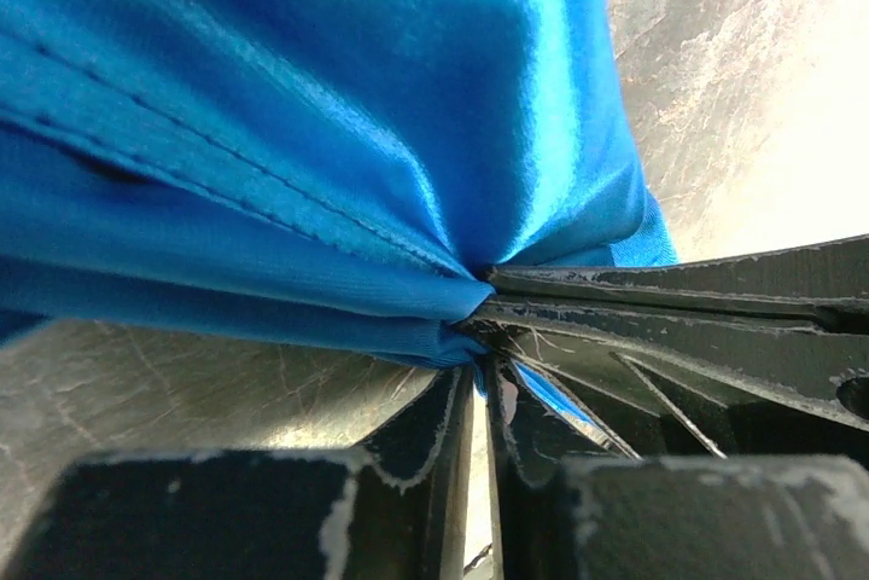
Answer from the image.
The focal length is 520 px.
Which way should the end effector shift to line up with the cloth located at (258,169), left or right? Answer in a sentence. Relative to my fingers, the cloth located at (258,169) is on my left.
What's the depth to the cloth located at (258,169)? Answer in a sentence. The camera depth at the cloth located at (258,169) is 7.1 centimetres.
